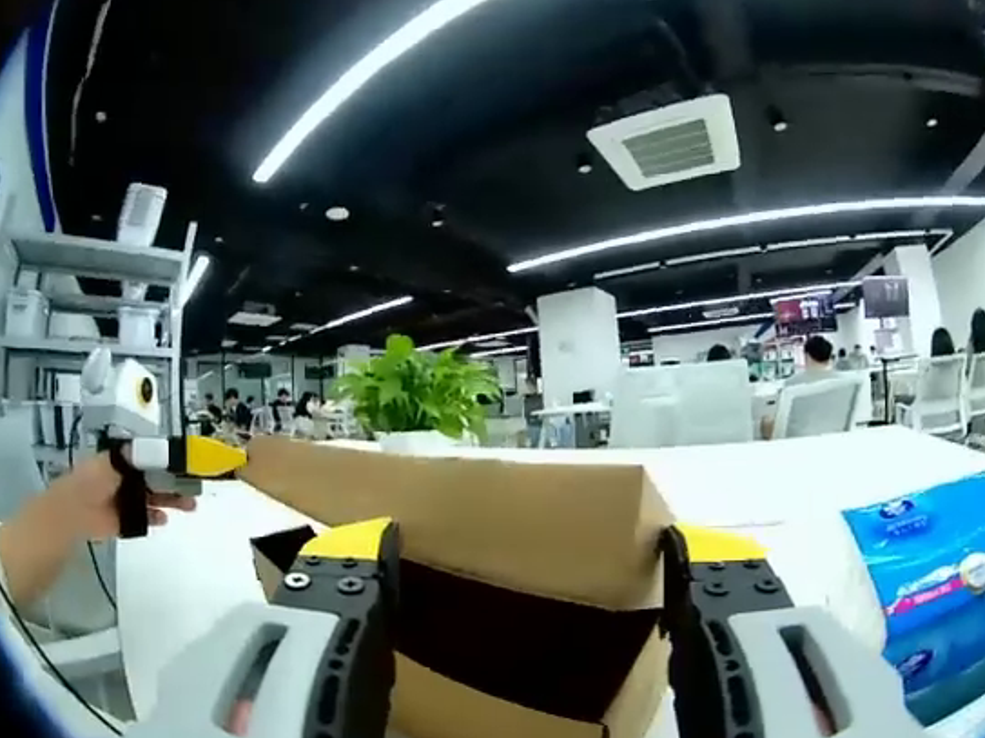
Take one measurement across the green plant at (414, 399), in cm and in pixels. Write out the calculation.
Actual size ≈ 16.8 cm
Opposite edges: (405, 431), (428, 354)
Size in the image = sqrt((428 - 405)^2 + (431 - 354)^2) = 80 px
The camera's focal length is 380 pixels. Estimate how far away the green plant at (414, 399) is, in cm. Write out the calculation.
Depth = focal length * actual size / size in the image = 380 * 16.8 / 80 = 79.8 cm
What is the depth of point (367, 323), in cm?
518.5
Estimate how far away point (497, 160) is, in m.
2.63
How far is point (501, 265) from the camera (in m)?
4.59
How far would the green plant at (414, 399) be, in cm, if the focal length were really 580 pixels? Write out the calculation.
Depth = focal length * actual size / size in the image = 580 * 16.8 / 80 = 121.8 cm
